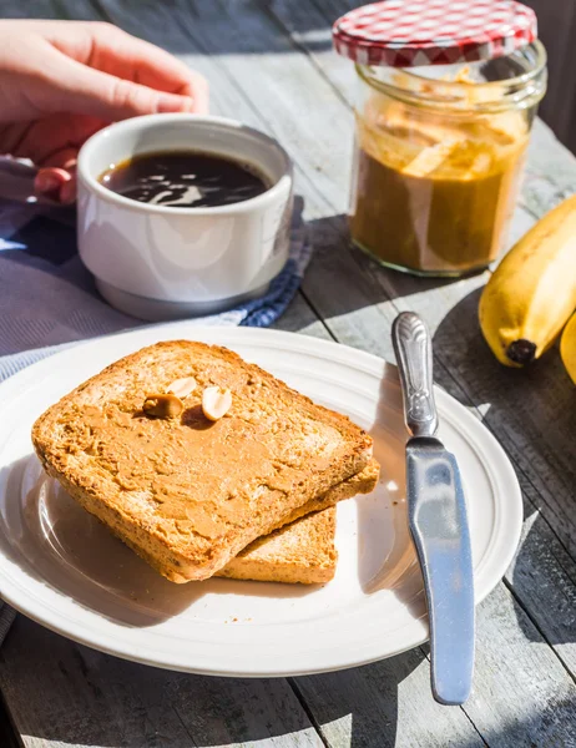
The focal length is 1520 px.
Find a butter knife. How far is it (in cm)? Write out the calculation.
Position in the image: (436, 517)
Edges: (410, 312), (459, 701)
Size in pixels = sqrt((459 - 410)^2 + (701 - 312)^2) = 392 px
True size ≈ 14.3 cm
Distance from the camera = focal length * true size / size in pixels = 1520 * 14.3 / 392 = 55.4 cm
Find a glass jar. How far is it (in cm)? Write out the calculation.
Position in the image: (443, 158)
Edges: (390, 266), (535, 41)
Size in pixels = sqrt((535 - 390)^2 + (266 - 41)^2) = 268 px
True size ≈ 12.5 cm
Distance from the camera = focal length * true size / size in pixels = 1520 * 12.5 / 268 = 70.9 cm
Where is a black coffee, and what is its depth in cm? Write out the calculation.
Position in the image: (185, 180)
Edges: (100, 176), (268, 182)
Size in pixels = sqrt((268 - 100)^2 + (182 - 176)^2) = 168 px
True size ≈ 7.8 cm
Distance from the camera = focal length * true size / size in pixels = 1520 * 7.8 / 168 = 70.6 cm
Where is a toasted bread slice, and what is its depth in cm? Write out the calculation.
Position in the image: (195, 455)
Edges: (35, 448), (367, 463)
Size in pixels = sqrt((367 - 35)^2 + (463 - 448)^2) = 332 px
True size ≈ 12.4 cm
Distance from the camera = focal length * true size / size in pixels = 1520 * 12.4 / 332 = 56.8 cm
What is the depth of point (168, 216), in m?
0.657
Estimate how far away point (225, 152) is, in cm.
72.0
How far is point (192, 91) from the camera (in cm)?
76.2
